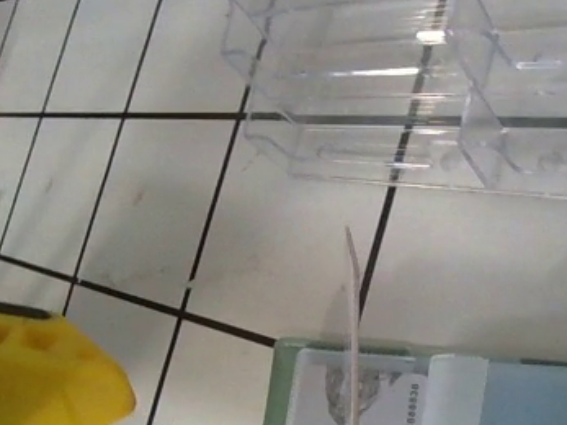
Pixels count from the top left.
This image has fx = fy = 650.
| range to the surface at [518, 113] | 22.5 centimeters |
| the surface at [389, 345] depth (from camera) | 23.0 centimeters |
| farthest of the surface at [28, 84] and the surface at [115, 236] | the surface at [28, 84] |
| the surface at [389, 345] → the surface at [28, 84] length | 36.7 centimeters |
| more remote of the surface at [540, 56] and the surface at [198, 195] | the surface at [198, 195] |
